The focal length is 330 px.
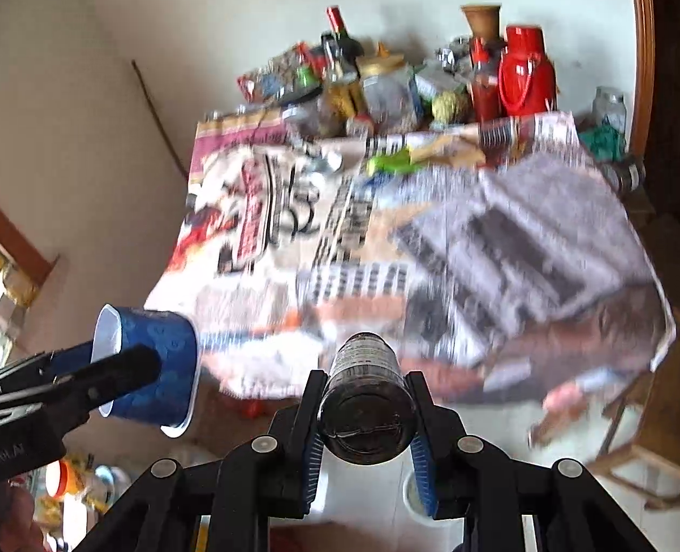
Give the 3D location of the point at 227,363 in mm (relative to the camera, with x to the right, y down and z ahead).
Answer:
(-174, 131, 473)

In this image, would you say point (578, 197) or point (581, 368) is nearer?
point (581, 368)

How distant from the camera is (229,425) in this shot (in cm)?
104.6

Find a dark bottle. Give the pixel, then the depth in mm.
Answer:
(366, 403), 90 mm

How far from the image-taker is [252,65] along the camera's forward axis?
799 mm

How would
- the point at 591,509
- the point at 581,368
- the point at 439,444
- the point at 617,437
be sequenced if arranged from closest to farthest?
the point at 591,509
the point at 439,444
the point at 581,368
the point at 617,437

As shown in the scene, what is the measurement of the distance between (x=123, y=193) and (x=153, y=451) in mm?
823

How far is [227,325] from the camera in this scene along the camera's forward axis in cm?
43.2

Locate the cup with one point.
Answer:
(175, 359)

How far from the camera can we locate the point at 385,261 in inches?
15.85

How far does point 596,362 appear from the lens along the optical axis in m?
0.26

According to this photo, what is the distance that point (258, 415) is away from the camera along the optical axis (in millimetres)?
1027

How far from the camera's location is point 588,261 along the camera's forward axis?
0.30 m

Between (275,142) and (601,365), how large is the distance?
0.70 meters

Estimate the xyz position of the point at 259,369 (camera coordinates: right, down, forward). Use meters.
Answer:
(-0.120, 0.136, 0.465)

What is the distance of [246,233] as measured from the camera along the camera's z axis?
55.5 cm

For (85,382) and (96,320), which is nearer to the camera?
(85,382)

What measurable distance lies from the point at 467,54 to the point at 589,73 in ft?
1.17

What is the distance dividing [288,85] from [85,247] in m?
0.73
